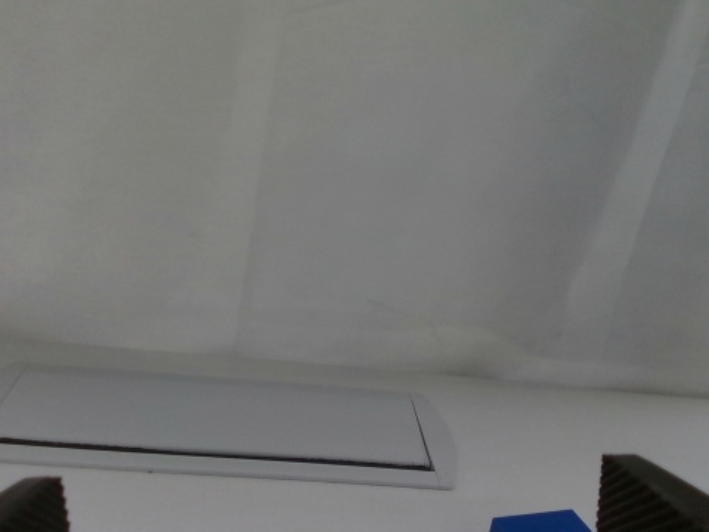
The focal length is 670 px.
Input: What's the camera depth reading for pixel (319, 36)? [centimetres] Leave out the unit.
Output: 46.4
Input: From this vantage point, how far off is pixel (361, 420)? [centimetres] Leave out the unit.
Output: 48.7
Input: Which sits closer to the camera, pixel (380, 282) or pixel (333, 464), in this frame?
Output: pixel (333, 464)
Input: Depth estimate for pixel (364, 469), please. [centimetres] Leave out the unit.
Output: 43.7
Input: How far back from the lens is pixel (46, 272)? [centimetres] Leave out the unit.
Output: 53.2
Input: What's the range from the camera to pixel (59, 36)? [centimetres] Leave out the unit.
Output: 45.8
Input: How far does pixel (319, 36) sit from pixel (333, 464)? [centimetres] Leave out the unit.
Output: 29.1
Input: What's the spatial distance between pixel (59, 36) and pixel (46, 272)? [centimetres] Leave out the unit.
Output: 18.3
